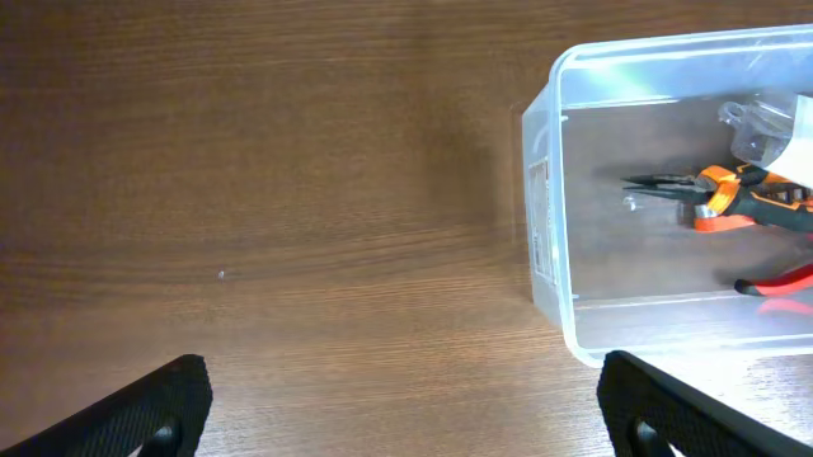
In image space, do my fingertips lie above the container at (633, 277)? No.
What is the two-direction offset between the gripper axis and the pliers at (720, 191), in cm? Right 23.1 centimetres, down 3.5 centimetres.
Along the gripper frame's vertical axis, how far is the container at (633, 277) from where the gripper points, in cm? Down 10.8 centimetres.
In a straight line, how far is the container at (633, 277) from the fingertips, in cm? 29.9 centimetres.
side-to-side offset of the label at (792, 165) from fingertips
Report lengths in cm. Right 26.7 centimetres.
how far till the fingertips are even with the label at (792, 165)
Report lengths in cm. 20.4 centimetres.
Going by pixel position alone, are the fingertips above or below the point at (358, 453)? Above.
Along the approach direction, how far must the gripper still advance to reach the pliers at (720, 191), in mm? 213 millimetres.
